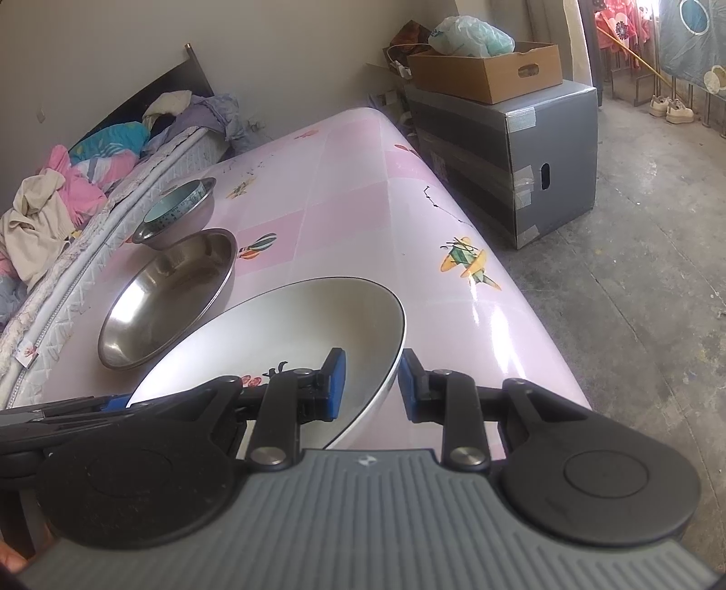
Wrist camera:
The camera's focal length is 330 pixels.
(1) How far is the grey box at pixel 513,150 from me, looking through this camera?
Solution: I'd say 0.710 m.
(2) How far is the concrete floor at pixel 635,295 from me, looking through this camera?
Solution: I'd say 0.656 m.
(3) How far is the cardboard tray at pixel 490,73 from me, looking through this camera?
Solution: I'd say 0.653 m.
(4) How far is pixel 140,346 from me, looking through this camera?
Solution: I'd say 0.304 m.
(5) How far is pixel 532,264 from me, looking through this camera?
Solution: I'd say 0.847 m.
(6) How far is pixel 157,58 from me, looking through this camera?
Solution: I'd say 1.486 m.
